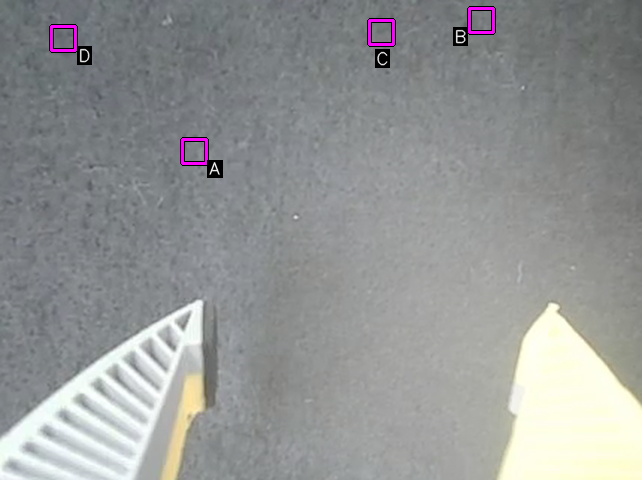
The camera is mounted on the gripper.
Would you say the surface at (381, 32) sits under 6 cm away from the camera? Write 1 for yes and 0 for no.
0
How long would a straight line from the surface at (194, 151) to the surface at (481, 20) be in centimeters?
about 6.3 cm
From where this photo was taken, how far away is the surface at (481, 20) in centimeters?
about 13.8 cm
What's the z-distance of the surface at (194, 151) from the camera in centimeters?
about 13.9 cm
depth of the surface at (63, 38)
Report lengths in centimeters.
about 13.7 cm
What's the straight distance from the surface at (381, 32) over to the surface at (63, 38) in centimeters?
about 6.6 cm
